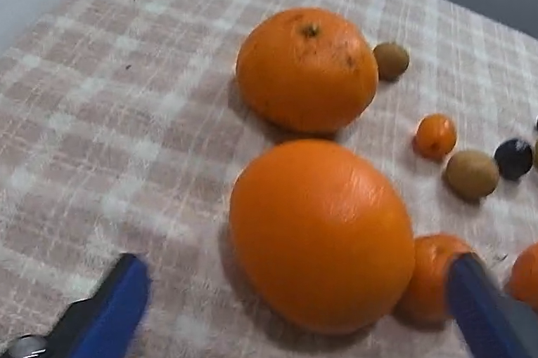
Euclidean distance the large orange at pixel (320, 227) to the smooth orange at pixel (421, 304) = 64 millimeters.
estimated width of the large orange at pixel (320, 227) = 59 millimeters.
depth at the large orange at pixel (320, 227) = 133 millimeters.
